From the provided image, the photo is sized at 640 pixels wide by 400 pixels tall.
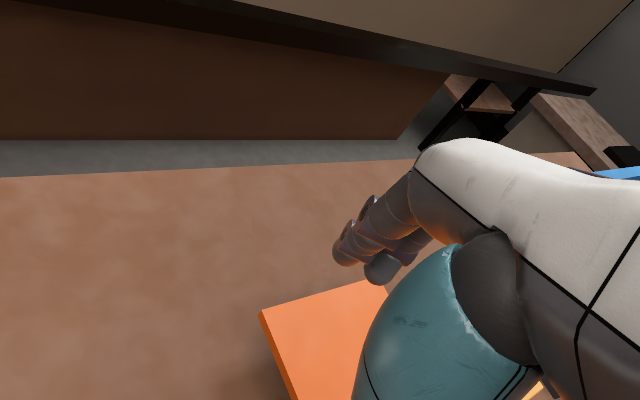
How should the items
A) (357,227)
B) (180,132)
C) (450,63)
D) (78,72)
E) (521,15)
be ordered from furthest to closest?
(180,132) > (78,72) > (521,15) > (450,63) > (357,227)

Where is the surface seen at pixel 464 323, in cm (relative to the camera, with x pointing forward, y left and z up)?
(8.9, -3.1, -2.6)

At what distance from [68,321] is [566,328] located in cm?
36.0

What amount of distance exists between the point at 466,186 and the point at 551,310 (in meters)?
0.04

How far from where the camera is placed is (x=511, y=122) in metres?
2.84

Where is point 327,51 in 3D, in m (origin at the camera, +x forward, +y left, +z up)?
(0.600, -0.011, 0.212)

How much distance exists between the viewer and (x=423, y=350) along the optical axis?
0.308ft

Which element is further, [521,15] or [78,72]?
[78,72]

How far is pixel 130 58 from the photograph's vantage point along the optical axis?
4.243ft

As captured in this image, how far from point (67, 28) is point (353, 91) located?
1.15 meters

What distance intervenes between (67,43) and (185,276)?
1.09 meters

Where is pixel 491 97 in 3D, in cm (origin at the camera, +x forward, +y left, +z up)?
(259.0, -105.5, 63.0)

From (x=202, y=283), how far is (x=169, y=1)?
0.959ft

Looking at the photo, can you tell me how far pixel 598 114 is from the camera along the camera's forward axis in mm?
2211

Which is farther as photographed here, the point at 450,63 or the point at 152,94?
the point at 152,94

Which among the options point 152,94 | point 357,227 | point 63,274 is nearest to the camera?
point 357,227

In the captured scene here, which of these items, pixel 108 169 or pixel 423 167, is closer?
pixel 423 167

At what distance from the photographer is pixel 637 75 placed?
228.0 cm

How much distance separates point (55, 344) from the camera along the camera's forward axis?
12.47 inches

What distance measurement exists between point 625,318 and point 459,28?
86.7cm

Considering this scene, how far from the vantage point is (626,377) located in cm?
6.2

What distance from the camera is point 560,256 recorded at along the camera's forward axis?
3.08 inches

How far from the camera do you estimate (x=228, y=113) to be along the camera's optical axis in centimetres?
168.0
